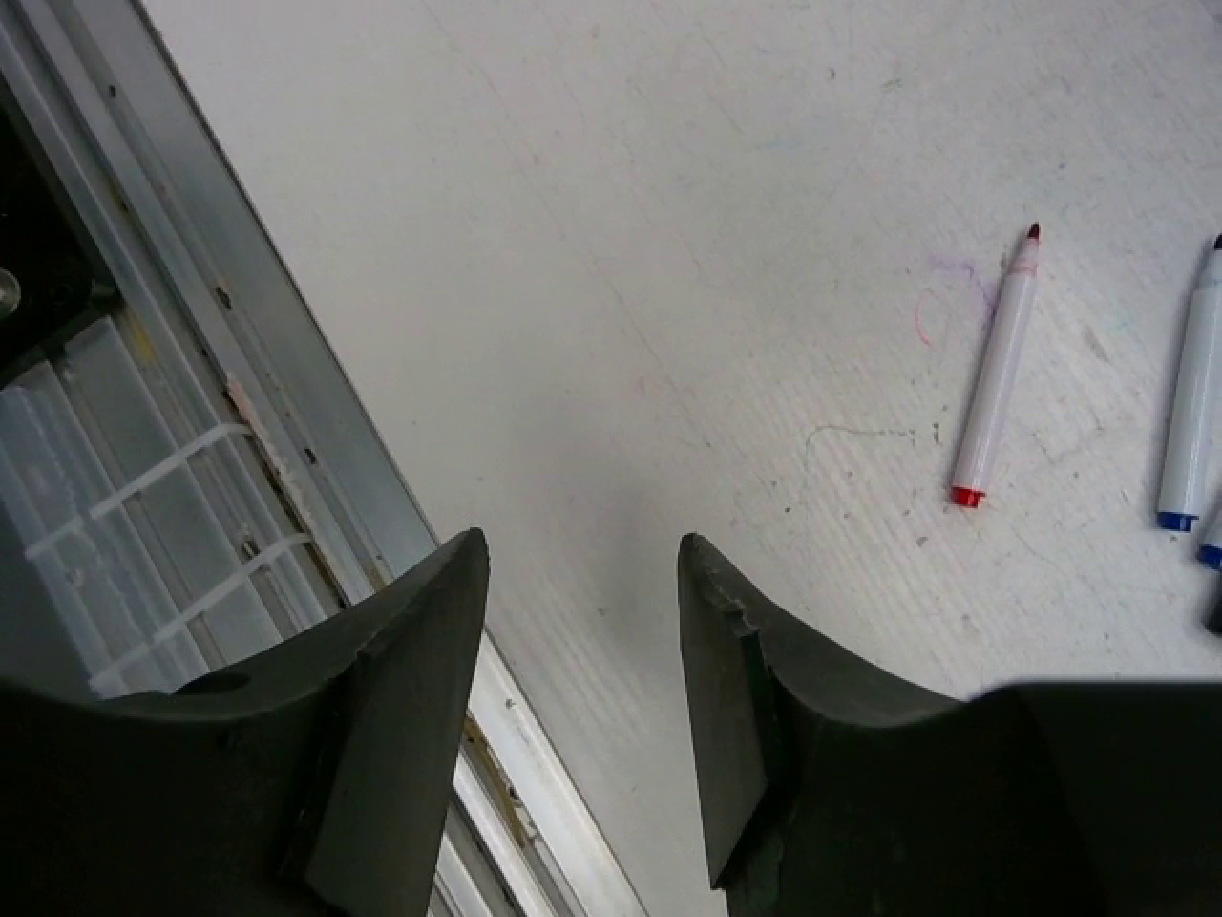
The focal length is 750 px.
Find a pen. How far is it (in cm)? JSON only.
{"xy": [982, 438], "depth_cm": 22.3}
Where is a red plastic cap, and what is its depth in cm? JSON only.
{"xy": [965, 497], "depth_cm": 22.3}
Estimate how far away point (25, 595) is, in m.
0.273
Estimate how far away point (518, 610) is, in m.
0.247
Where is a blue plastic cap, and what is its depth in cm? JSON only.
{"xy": [1169, 520], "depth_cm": 21.5}
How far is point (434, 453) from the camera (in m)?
0.253
